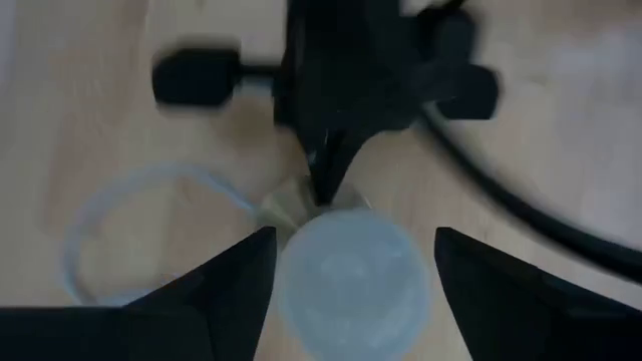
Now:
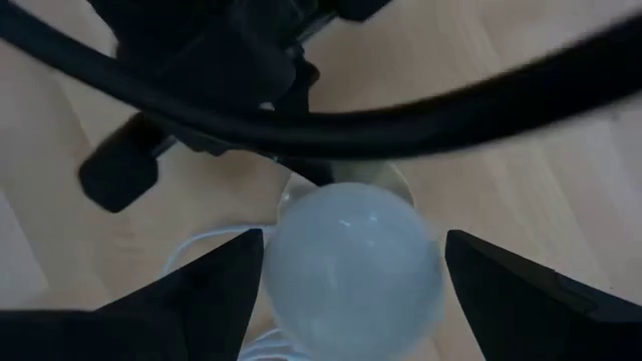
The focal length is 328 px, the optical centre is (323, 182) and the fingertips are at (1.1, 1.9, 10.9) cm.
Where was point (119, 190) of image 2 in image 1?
[181, 91]
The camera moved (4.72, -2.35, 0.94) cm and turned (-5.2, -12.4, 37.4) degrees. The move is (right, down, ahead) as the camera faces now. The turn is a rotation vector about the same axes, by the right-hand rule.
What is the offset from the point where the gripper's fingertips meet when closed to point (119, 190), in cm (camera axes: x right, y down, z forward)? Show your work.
Match in image 1: (181, 91)
Lens distortion: small
Without the rotation = (181, 91) rotated by (5.2, 12.4, -37.4) degrees = (221, 147)
Disparity in x = 221 − 119 = 102 px
Pixels from centre = 221 − 323 = -102 px
Depth = (focal length × move right − pixels from centre × move ahead) / disparity = (328 × 4.72 − (-102) × 0.94) / 102 = (1548.16 − (-95.88)) / 102 = 1644.04 / 102 = 16.1 cm
Right of the camera = (x − centre x) × depth / focal length = (119 − 323) × 16.1 / 328 = -10.0 cm
Down from the camera = (y − centre y) × depth / focal length = (190 − 182) × 16.1 / 328 = 0.4 cm
Offset = (right, down, depth) − fingertips = (-10.0, 0.4, 16.1) − (1.1, 1.9, 10.9) = (-11.1, -1.5, 5.2) cm
If I closed now, would that point be between the fingertips? no
